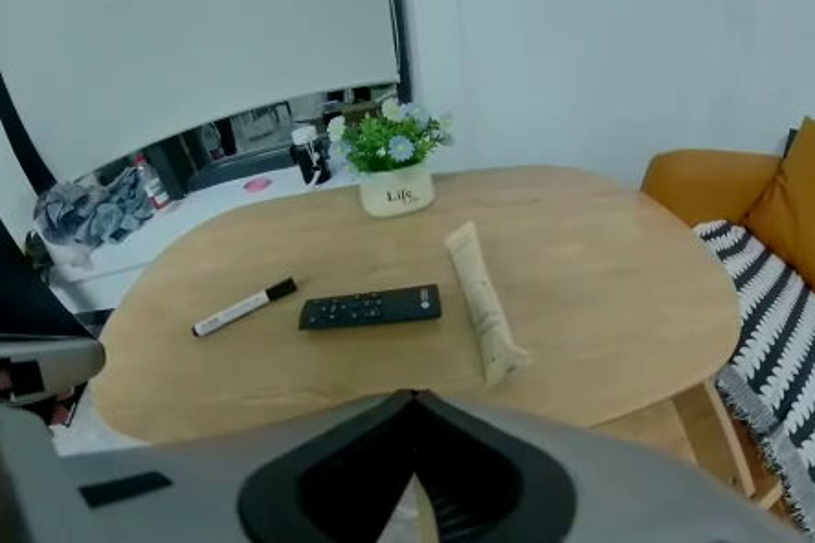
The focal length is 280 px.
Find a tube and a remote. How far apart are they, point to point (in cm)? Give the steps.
Tube: pixel (481, 303), depth ≈ 28.5 cm
Remote: pixel (368, 310), depth ≈ 27.9 cm
Offset in the image plane ≈ 11.9 cm
Depth offset = 28.5 - 27.9 = 0.6 cm
Distance = √(offset in the image plane² + depth offset²) = √(11.9² + 0.6²) = 11.9 cm
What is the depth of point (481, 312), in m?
0.28
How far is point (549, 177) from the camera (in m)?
0.51
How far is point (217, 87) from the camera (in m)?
0.62
